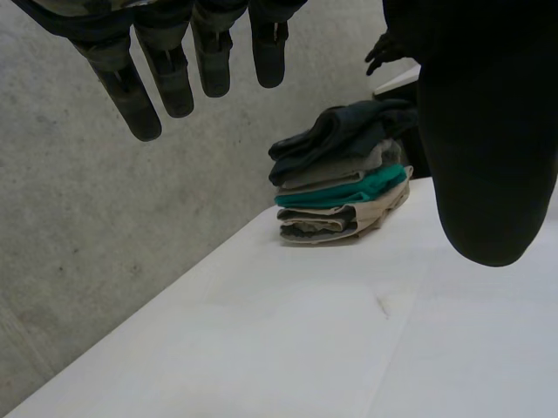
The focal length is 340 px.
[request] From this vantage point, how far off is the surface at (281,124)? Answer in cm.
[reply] It's roughly 111.7 centimeters from the lens.
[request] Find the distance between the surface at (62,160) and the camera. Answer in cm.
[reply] Close to 62.3 centimeters.
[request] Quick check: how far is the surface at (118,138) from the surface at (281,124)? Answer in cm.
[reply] That's roughly 55.0 centimeters.
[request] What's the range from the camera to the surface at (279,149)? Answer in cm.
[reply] Its depth is about 61.6 centimeters.
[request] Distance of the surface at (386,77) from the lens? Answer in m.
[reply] About 1.837 meters from the camera.
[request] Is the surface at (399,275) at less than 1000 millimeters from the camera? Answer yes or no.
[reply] Yes
